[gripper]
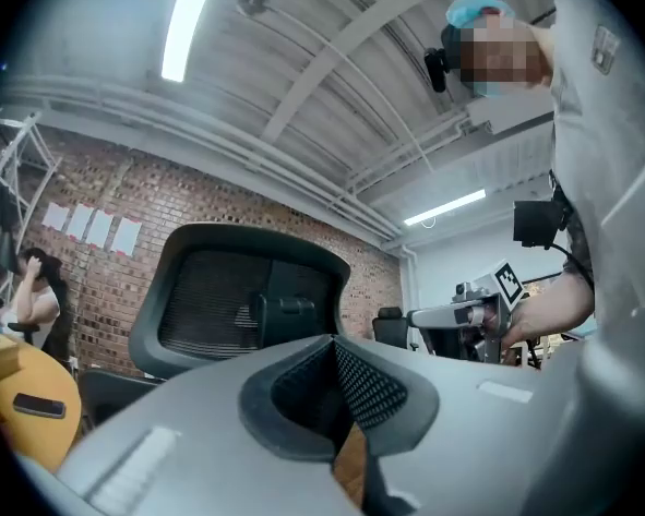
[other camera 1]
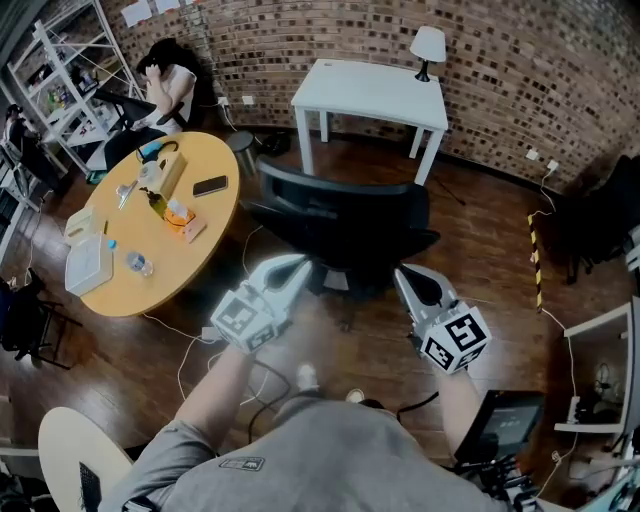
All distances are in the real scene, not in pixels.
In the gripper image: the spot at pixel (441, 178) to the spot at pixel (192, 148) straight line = 325 cm.
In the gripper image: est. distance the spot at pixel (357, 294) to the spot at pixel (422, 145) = 222 cm.
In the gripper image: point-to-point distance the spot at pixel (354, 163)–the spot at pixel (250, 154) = 128 cm.
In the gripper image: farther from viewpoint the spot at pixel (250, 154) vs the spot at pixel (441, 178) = The spot at pixel (441, 178).
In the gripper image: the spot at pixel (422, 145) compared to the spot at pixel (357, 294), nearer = The spot at pixel (422, 145).
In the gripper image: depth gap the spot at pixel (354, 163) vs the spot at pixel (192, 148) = 64 cm.
